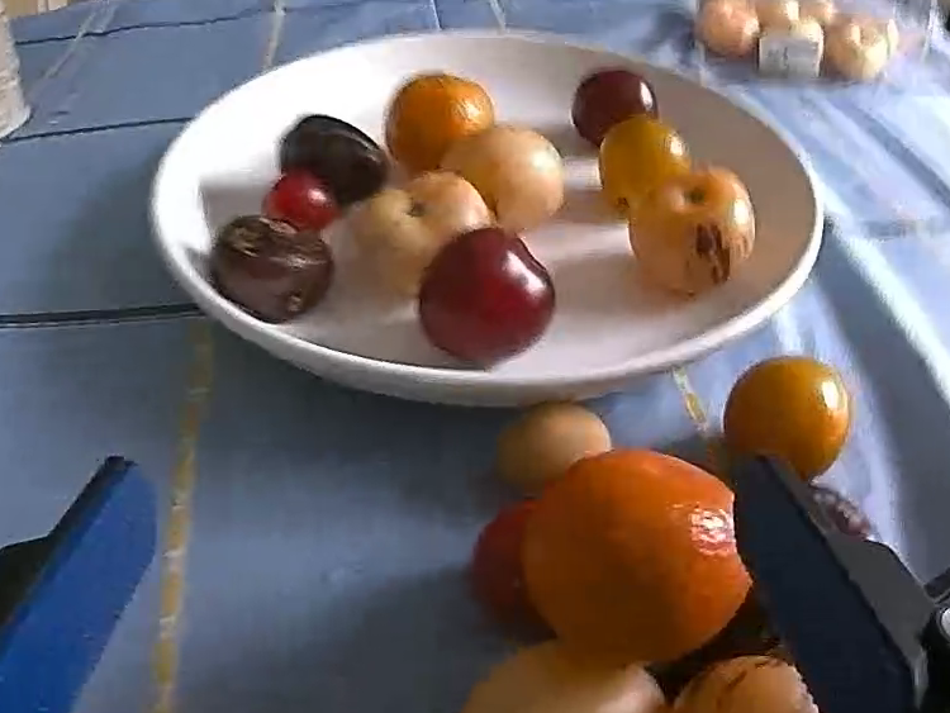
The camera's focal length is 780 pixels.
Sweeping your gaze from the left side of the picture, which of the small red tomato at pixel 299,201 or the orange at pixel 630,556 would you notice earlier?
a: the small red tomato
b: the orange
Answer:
a
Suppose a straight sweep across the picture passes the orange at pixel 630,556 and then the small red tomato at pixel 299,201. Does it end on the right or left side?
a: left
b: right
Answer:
a
